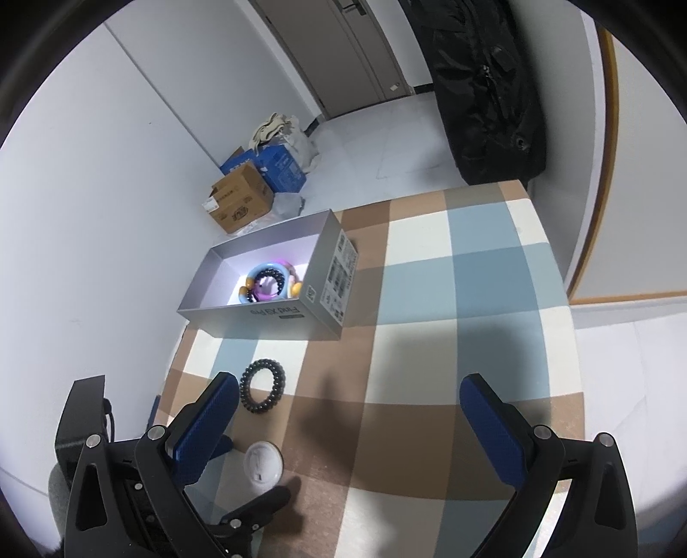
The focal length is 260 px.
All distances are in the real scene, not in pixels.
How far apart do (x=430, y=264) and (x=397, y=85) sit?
237.6 centimetres

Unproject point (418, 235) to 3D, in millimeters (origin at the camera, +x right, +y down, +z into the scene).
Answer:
(65, -60, 245)

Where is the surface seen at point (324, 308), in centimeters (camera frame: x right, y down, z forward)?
(-2.0, 0.8, 20.0)

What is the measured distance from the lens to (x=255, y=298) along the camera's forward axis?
0.922 ft

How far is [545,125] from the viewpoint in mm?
260

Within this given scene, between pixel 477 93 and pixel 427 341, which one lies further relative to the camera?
pixel 477 93

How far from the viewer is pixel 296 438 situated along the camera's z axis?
7.10 inches

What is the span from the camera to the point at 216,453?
0.184 m

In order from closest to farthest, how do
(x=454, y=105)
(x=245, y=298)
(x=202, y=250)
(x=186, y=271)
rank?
(x=245, y=298), (x=454, y=105), (x=186, y=271), (x=202, y=250)

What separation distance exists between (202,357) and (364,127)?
6.223ft

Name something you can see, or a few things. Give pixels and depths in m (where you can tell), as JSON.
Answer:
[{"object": "closed door", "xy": [356, 56]}, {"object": "black bag", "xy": [490, 89], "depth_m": 0.237}, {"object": "box", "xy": [275, 320], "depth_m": 0.207}]

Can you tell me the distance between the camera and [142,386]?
0.768 m

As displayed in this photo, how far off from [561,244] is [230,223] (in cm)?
123.0

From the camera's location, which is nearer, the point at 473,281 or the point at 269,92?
the point at 473,281

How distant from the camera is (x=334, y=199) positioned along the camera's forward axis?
1176mm

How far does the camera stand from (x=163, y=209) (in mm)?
893

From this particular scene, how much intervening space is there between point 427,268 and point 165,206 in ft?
3.856

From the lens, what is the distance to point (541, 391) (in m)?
0.125
